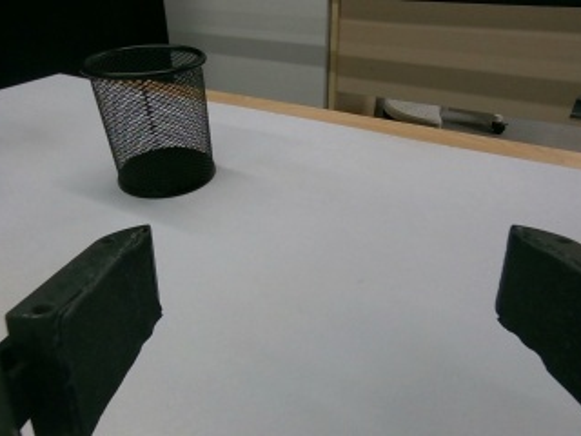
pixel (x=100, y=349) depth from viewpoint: 0.070 m.
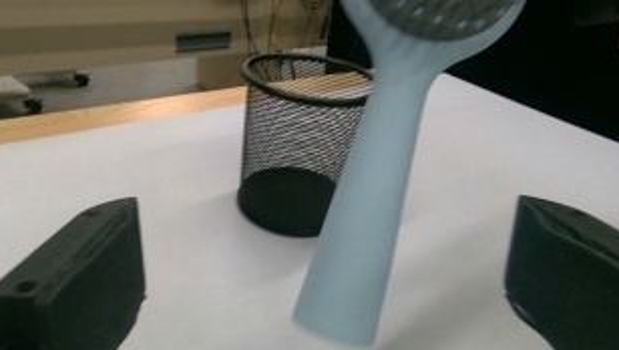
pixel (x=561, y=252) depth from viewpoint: 0.081 m.
